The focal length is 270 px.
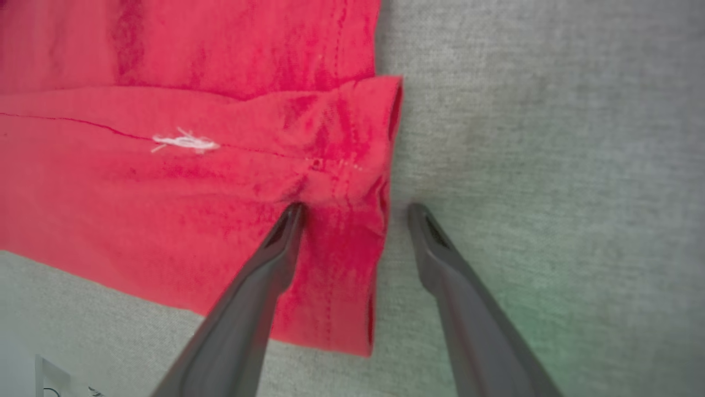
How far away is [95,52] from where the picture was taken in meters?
0.116

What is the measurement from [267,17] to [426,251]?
0.312ft

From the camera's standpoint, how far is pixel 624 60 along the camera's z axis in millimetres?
70

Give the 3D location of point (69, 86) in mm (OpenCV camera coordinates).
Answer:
(-137, -53, 125)

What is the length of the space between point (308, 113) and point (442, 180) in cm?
4.9

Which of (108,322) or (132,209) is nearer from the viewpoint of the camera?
(132,209)

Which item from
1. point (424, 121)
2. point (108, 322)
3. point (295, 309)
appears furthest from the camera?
point (108, 322)

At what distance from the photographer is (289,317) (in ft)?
0.360

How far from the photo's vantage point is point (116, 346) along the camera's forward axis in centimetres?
15.2

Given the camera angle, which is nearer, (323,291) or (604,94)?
(604,94)

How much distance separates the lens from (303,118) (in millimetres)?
92

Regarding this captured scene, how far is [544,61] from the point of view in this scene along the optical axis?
0.076m

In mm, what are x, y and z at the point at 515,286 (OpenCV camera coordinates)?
(52, 29, 84)

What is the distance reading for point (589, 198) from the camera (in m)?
0.076

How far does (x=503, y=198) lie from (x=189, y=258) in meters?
0.125

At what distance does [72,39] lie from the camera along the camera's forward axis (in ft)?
0.394

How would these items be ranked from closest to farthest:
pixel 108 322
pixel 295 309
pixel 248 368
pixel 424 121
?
pixel 248 368
pixel 424 121
pixel 295 309
pixel 108 322

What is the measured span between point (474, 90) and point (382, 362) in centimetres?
10.0

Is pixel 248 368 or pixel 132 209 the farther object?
pixel 132 209

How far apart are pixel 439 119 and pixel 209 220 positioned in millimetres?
97

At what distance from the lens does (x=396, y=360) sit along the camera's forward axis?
10.0 centimetres

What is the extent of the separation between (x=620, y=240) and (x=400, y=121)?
0.239 ft

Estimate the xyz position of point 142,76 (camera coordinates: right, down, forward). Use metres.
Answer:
(-0.090, -0.051, 0.114)
